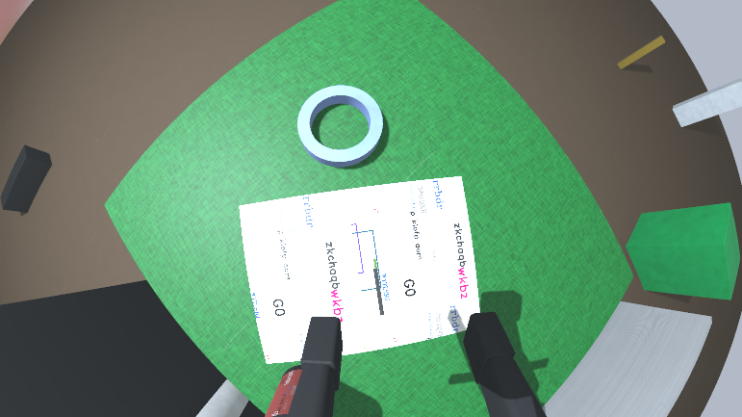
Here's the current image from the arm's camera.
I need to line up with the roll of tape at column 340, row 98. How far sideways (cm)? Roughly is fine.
left by 5
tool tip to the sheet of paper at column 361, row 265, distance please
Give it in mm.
272
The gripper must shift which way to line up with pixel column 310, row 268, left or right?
left
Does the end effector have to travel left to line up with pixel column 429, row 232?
nope
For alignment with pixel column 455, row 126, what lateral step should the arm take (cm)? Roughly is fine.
right by 11
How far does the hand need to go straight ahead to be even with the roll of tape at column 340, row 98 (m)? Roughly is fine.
0.33
